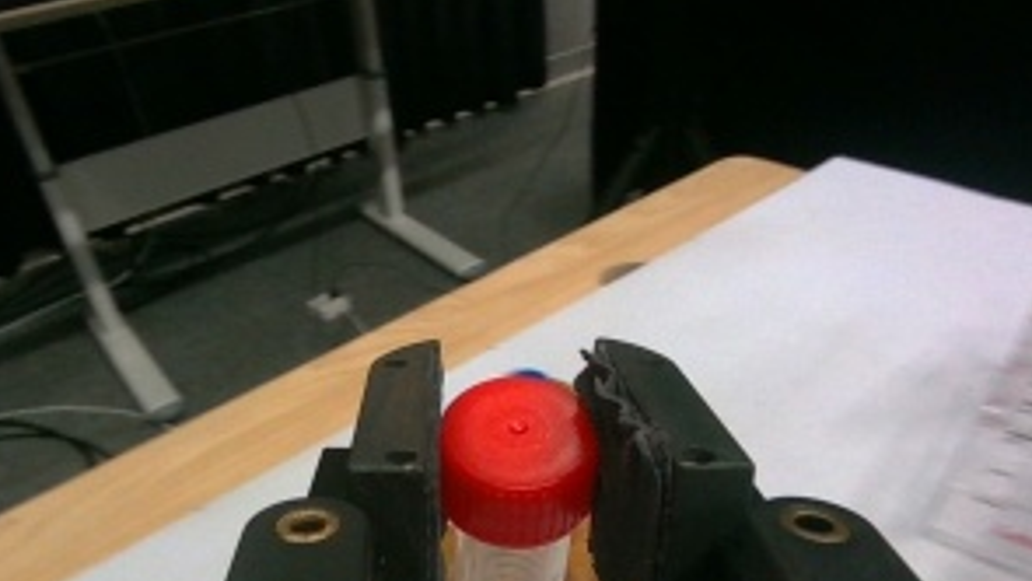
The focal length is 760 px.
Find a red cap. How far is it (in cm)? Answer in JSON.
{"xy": [519, 456], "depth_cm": 9.0}
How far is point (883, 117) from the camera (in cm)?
109.8
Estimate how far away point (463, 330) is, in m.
0.535
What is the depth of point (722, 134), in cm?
147.7
